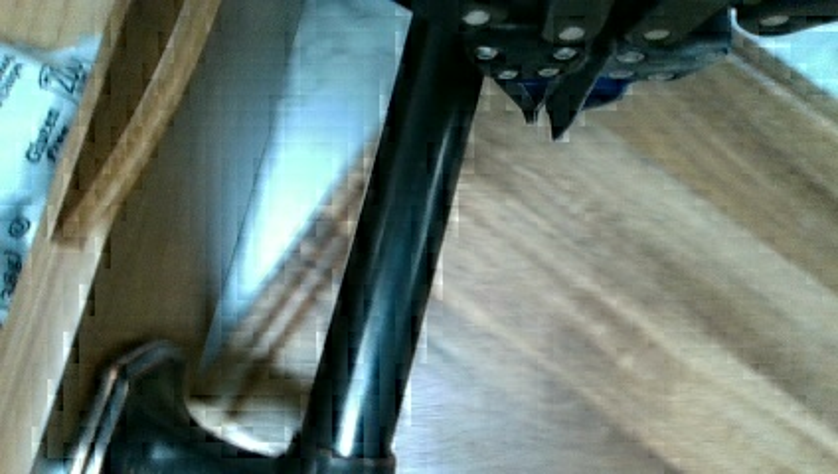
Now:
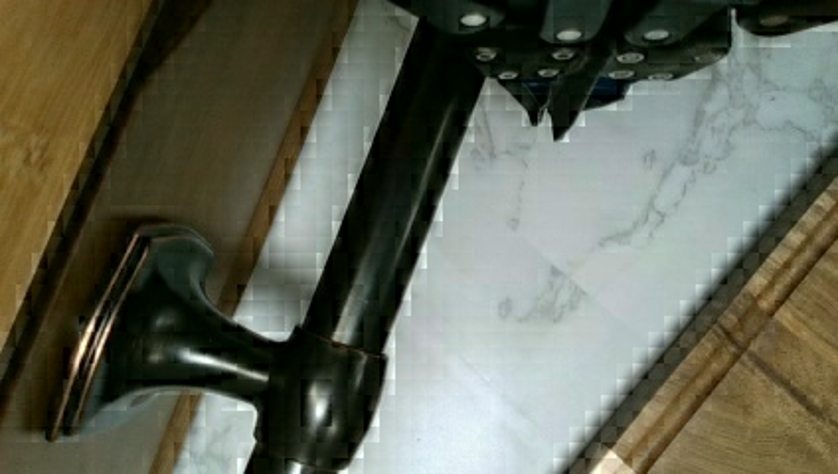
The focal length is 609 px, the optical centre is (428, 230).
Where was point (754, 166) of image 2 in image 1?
[352, 98]
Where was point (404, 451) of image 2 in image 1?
out of view
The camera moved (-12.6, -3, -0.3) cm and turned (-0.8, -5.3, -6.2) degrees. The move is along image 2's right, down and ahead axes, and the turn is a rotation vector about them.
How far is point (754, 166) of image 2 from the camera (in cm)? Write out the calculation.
Match in image 1: (352, 98)
Lens distortion: small
Without the rotation = (352, 98) rotated by (0.8, 5.3, 6.2) degrees = (424, 86)
Shift in x = 424 - 754 = -330 px
Pixels from centre = 424 - 428 = -4 px
Depth = (focal length × move right - pixels from centre × move ahead) / shift = (609 × (-12.6) - (-4) × (-0.3)) / (-330) = (-7673.4 - 1.2) / (-330) = -7674.6 / (-330) = 23.3 cm
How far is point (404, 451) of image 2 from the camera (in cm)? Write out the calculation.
Match in image 1: out of view, so can't triangulate
Depth ≈ 22.5 cm
